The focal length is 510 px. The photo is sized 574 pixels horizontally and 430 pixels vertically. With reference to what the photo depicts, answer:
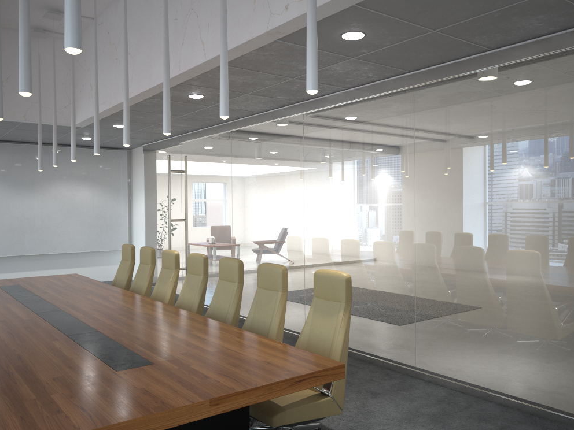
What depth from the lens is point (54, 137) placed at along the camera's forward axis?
25.3 feet

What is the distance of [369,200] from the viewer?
21.1 feet

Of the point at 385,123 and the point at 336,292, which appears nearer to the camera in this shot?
the point at 336,292

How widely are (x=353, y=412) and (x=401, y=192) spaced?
2.53m

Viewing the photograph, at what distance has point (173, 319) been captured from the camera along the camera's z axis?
4.93 m

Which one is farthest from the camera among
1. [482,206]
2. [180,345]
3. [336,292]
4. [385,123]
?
[385,123]

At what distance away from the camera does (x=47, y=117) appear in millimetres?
8872

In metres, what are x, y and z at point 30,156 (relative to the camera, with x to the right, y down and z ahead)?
(-5.73, -1.30, 11.45)

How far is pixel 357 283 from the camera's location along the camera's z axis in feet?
21.7

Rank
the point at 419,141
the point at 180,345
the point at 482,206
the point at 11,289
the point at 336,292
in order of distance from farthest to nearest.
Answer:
the point at 11,289, the point at 419,141, the point at 482,206, the point at 336,292, the point at 180,345

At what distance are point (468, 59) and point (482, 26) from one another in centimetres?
90

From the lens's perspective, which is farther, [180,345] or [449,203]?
[449,203]

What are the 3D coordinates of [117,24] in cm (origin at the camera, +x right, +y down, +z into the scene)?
(-244, -274, 736)

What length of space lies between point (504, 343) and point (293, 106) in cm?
435

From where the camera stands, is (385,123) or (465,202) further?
(385,123)

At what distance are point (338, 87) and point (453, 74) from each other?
5.20ft

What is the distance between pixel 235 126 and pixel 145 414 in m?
6.73

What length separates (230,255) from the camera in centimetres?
914

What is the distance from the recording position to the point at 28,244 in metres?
11.4

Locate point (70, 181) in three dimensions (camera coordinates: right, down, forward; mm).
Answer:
(-5061, -790, 11957)

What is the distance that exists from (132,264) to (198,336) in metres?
4.23

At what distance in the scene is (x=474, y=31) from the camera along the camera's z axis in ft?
14.8

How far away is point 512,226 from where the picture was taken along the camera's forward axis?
496 centimetres
